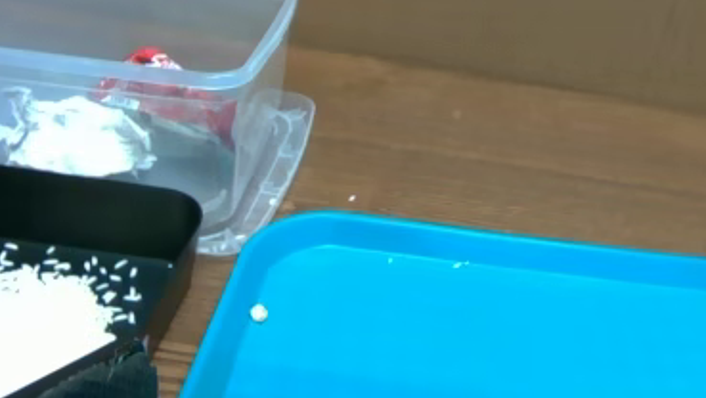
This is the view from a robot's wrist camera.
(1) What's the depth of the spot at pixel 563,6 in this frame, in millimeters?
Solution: about 549 millimeters
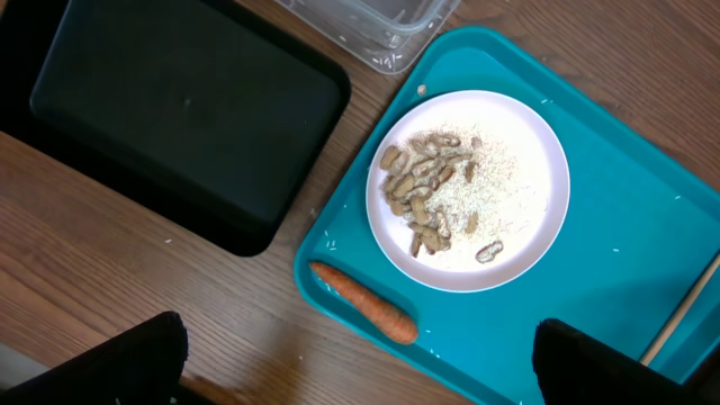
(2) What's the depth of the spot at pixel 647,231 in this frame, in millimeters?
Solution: about 363 millimeters
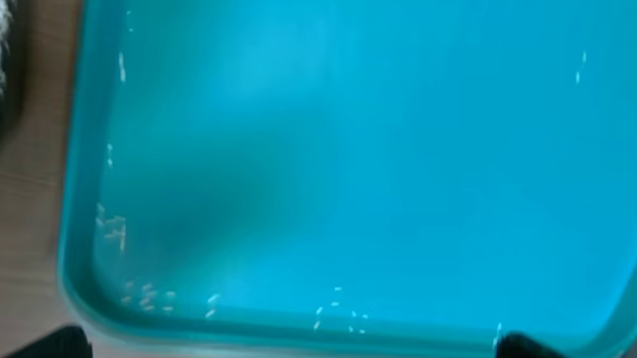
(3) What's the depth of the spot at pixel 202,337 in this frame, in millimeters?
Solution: about 241 millimeters
